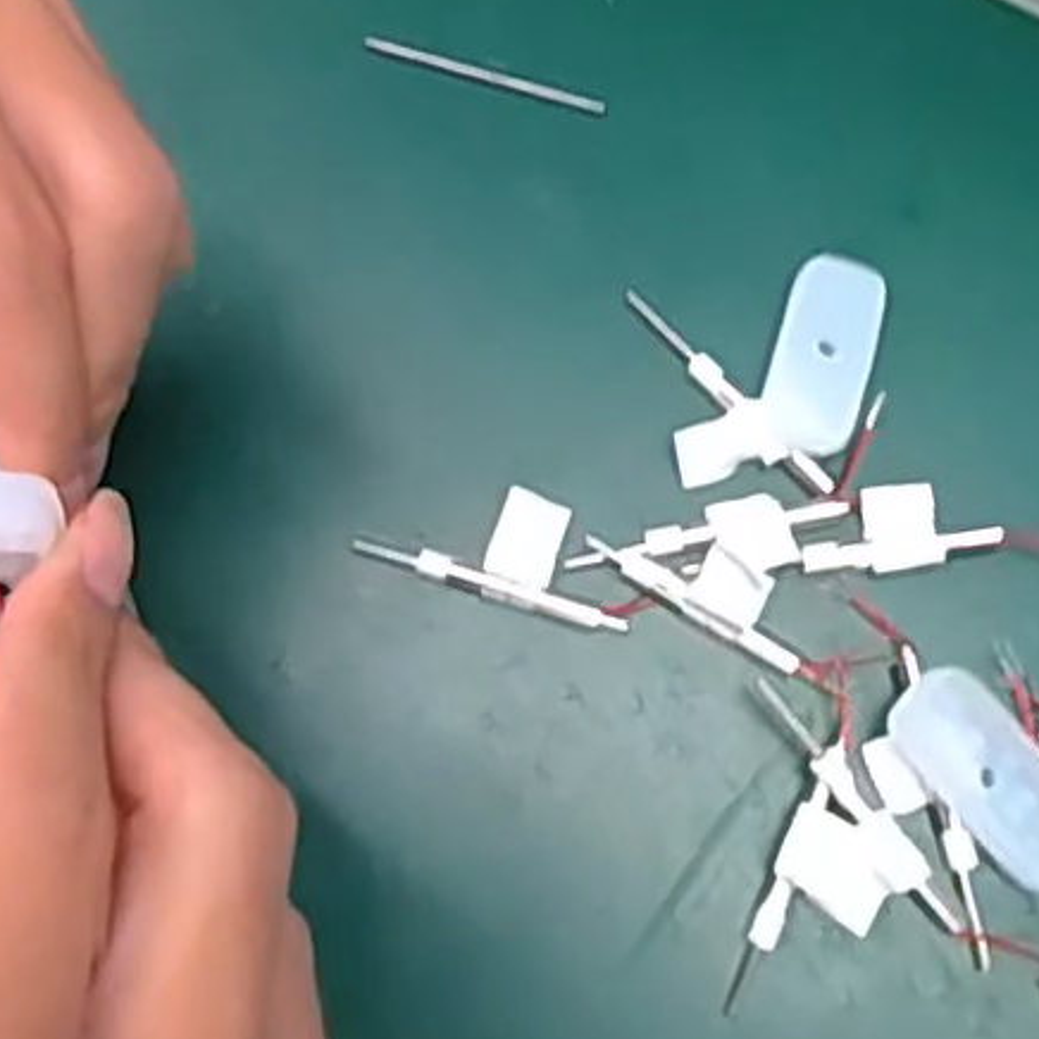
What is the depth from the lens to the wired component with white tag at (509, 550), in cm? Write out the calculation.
Edge pixels: (352, 540), (626, 631)
Physical size parallel to the image plane: about 5.9 cm
Apparent size = sqrt((626 - 352)^2 + (631 - 540)^2) = 289 px
Focal length: about 1400 px
Distance = focal length * physical size / apparent size = 1400 * 5.9 / 289 = 28.6 cm
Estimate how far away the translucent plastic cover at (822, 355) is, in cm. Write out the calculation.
Edge pixels: (851, 259), (796, 450)
Physical size parallel to the image plane: about 4.1 cm
Apparent size = sqrt((851 - 796)^2 + (450 - 259)^2) = 199 px
Distance = focal length * physical size / apparent size = 1400 * 4.1 / 199 = 28.8 cm
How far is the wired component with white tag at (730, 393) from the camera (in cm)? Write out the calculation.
Edge pixels: (624, 292), (827, 496)
Physical size parallel to the image plane: about 6.0 cm
Apparent size = sqrt((827 - 624)^2 + (496 - 292)^2) = 288 px
Distance = focal length * physical size / apparent size = 1400 * 6.0 / 288 = 29.2 cm
